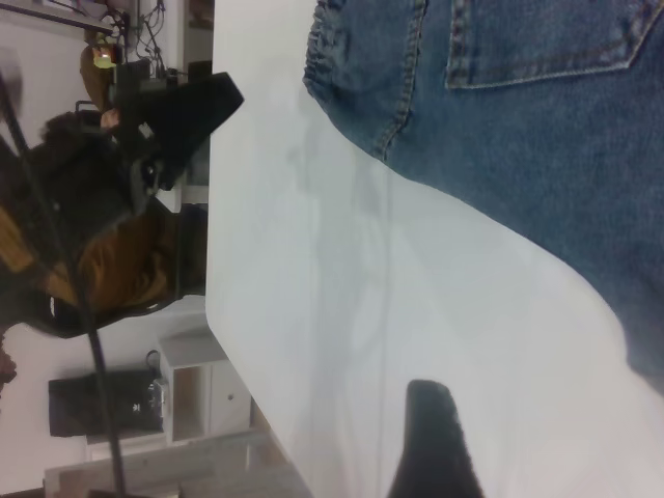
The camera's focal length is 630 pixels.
[INFO] point (231, 471) vs point (284, 47) nearer: point (284, 47)
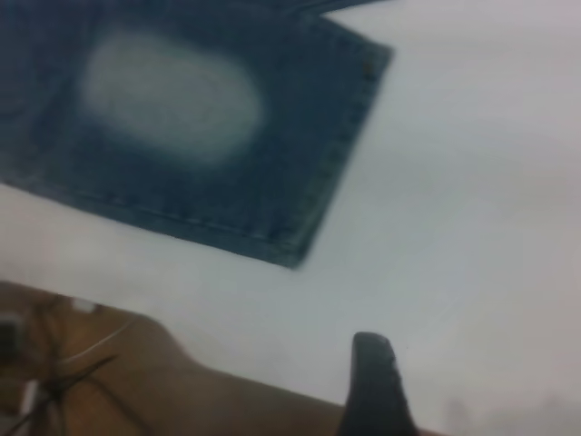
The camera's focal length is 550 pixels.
[INFO] point (251, 329) vs point (123, 84) nearer: point (251, 329)
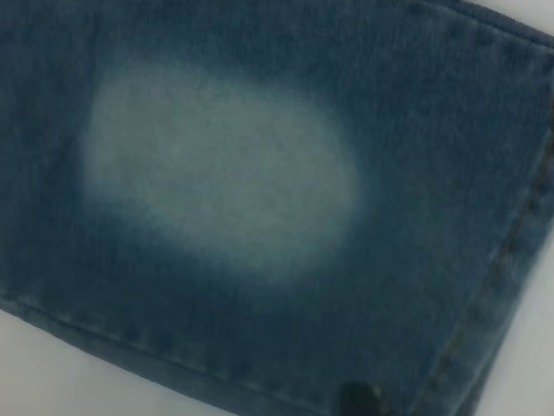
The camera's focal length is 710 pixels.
[INFO] point (458, 12) vs point (155, 125) nearer: point (458, 12)
